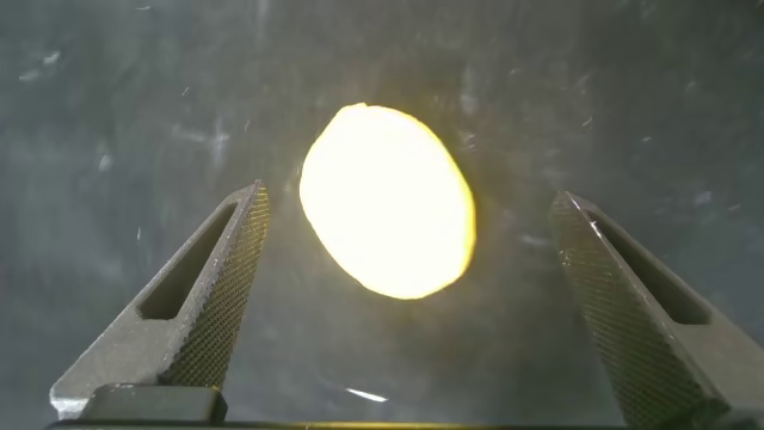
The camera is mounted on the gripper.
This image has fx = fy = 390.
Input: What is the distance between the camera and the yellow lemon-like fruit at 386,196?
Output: 14.0 cm
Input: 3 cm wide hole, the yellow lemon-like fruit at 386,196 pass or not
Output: No
